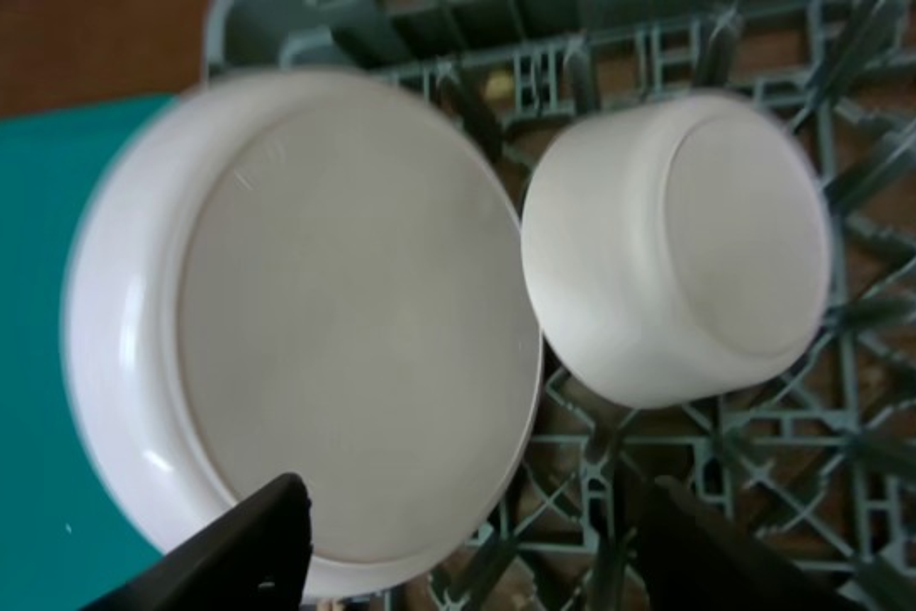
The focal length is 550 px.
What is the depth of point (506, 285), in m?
0.230
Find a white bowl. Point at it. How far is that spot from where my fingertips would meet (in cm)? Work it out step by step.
Where the fingertips would meet: at (472, 505), depth ≈ 9.5 cm
White bowl: at (302, 330), depth ≈ 15.9 cm
Forward = object depth − fingertip depth = 15.9 − 9.5 = 6.4 cm
Right of the fingertips ≈ -4.9 cm
Down from the fingertips ≈ -2.7 cm
Total distance = √(forward² + right² + down²) = √(6.4² + (-4.9)² + (-2.7)²) = 8.5 cm
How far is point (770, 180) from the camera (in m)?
0.182
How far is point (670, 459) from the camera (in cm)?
25.9
